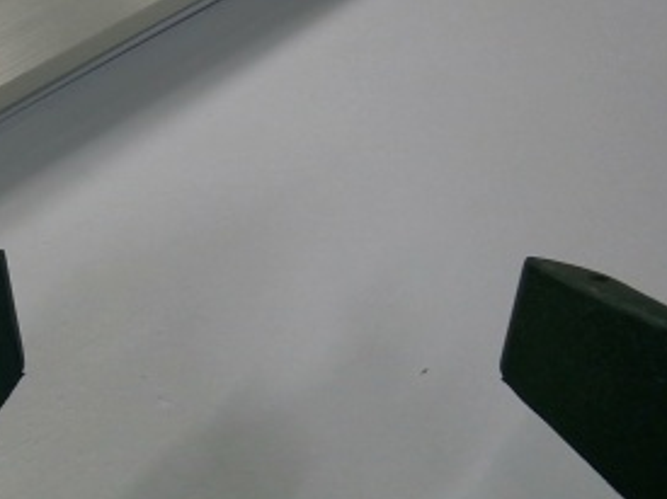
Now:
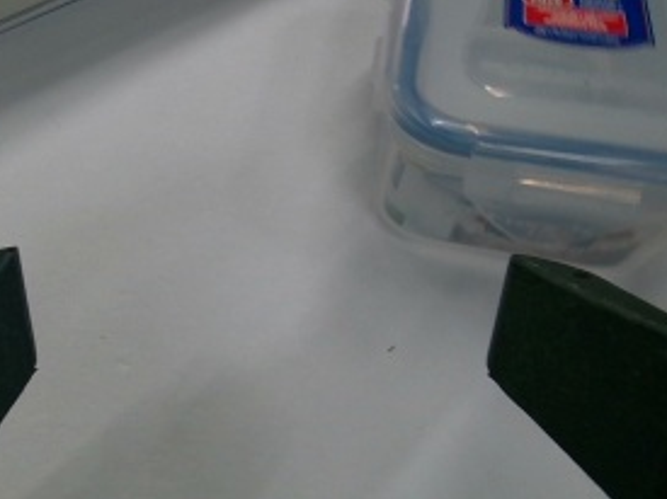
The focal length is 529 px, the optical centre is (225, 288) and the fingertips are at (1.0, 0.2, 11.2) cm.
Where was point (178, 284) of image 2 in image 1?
[212, 321]
